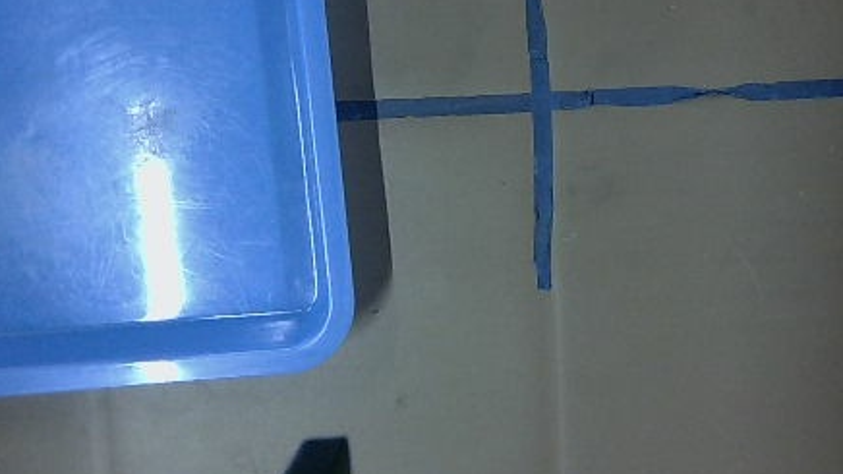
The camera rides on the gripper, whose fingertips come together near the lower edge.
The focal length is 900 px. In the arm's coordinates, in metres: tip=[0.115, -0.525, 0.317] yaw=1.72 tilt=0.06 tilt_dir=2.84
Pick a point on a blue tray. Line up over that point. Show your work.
Blue tray: at (138, 215)
Where the gripper would land: (561, 206)
Gap right in the image: about -0.222 m
Gap up in the image: about 0.002 m
Image right, in the arm's axes = (cos(yaw), sin(yaw)) = (cos(1.72), sin(1.72)) = (-0.149, 0.989)
Image up, in the arm's axes = (-sin(yaw), cos(yaw)) = (-0.989, -0.149)
Move = gap right * image right + gap up * image up = -0.222 * (-0.149, 0.989) + 0.002 * (-0.989, -0.149) = (0.031, -0.220) m
New position = tip + move = (0.115, -0.525) + (0.031, -0.220) = (0.146, -0.745) m
Length of the move = sqrt(0.031^2 + (-0.220)^2) = 0.222 m
Lined up before moving (within 0.02 m)? 0.222 >= 0.02, so no
